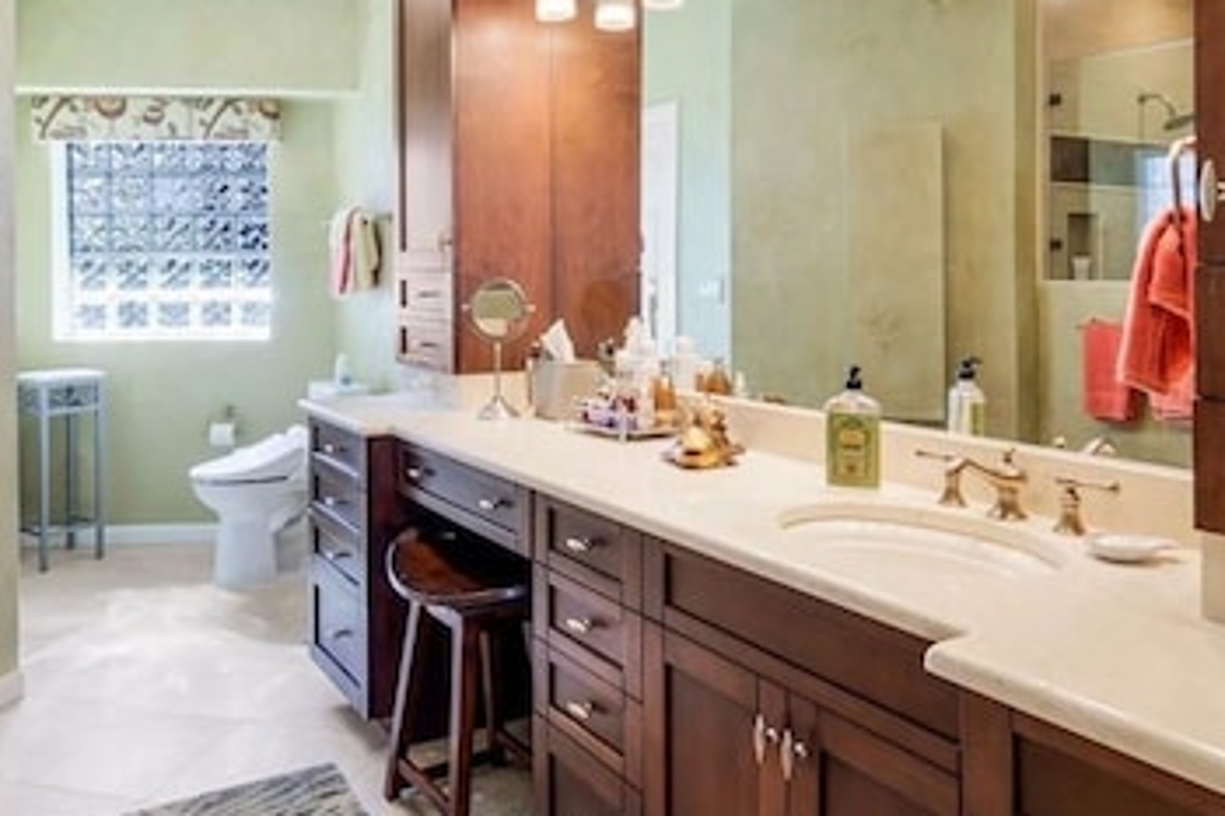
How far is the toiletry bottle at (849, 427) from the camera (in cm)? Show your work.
Edge pixels: (854, 365), (852, 489)
Physical size: about 23.4 cm
Size in pixels = sqrt((854 - 852)^2 + (489 - 365)^2) = 124 px
Focal length: about 1090 px
Depth = focal length * physical size / size in pixels = 1090 * 23.4 / 124 = 205.7 cm
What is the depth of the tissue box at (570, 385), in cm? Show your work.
Edge pixels: (527, 378), (604, 378)
Physical size: about 21.3 cm
Size in pixels = 604 - 527 = 77 px
Depth = focal length * physical size / size in pixels = 1090 * 21.3 / 77 = 301.5 cm
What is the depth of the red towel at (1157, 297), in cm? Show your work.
Edge pixels: (1161, 209), (1160, 414)
Physical size: about 31.4 cm
Size in pixels = sqrt((1161 - 1160)^2 + (414 - 209)^2) = 205 px
Depth = focal length * physical size / size in pixels = 1090 * 31.4 / 205 = 167.0 cm
